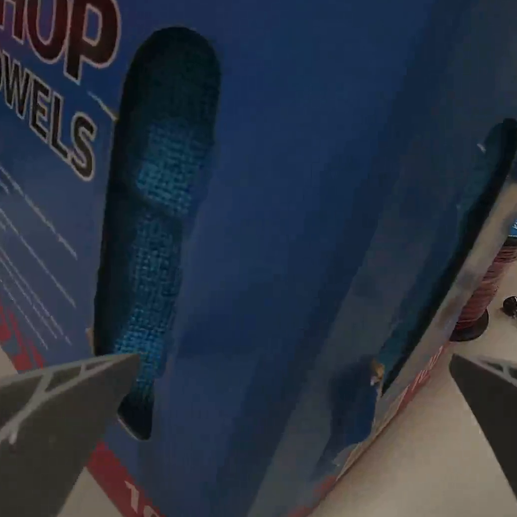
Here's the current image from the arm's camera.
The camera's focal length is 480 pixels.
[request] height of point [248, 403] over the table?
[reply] Its height is 0.114 m.
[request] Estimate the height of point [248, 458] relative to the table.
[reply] It's 0.097 m up.
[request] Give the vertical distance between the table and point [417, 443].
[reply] It's 0.000 m up.
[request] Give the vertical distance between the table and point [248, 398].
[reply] Its height is 0.115 m.
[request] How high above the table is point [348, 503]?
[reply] Its height is 0.000 m.
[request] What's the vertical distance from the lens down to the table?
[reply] It's 0.197 m up.
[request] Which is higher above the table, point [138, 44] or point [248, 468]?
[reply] It's point [138, 44].
